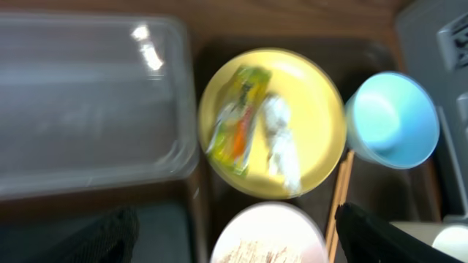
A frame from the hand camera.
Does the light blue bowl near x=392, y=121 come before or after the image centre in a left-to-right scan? After.
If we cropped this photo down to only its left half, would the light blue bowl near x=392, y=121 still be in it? No.
